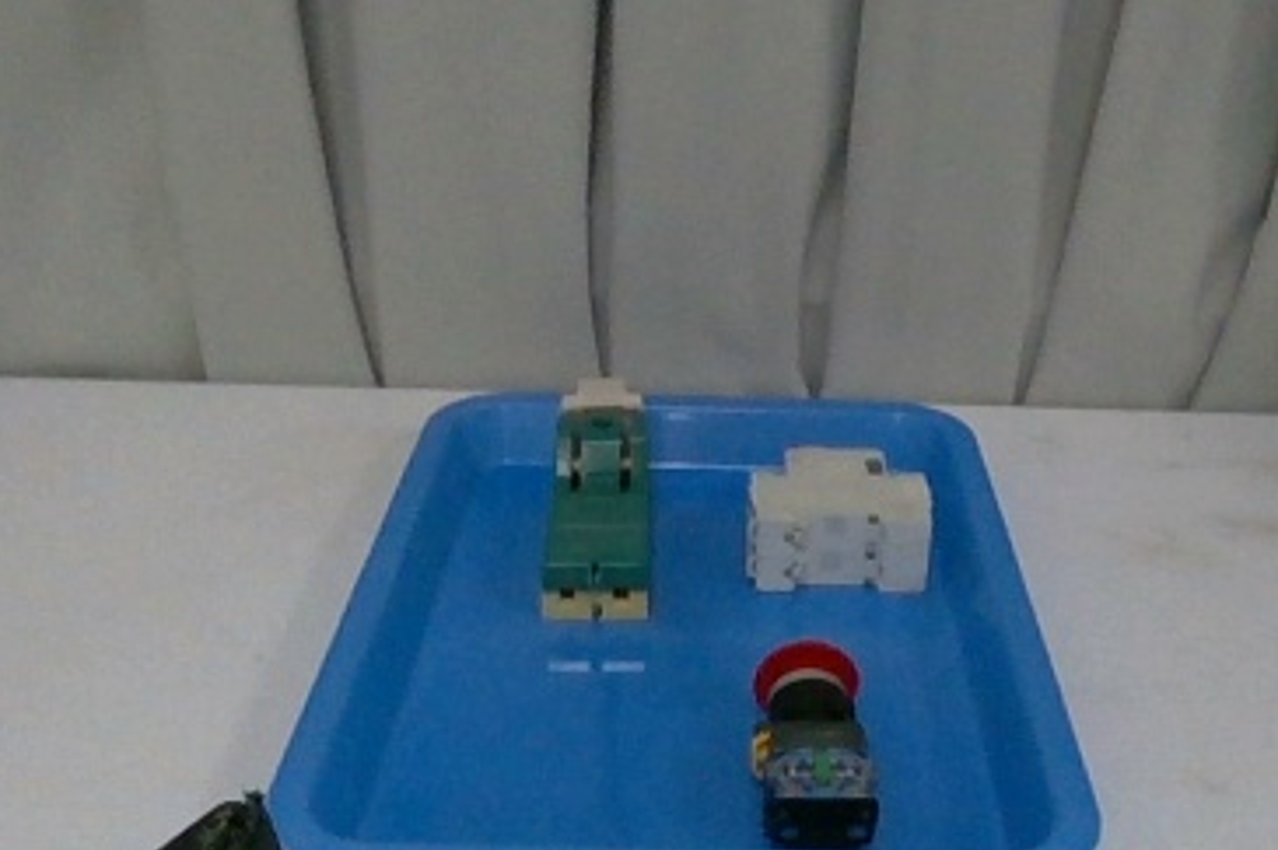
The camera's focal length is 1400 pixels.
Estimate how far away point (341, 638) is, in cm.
51.4
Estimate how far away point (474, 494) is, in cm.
66.1
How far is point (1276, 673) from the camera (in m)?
0.568
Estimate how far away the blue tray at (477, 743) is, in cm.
51.3
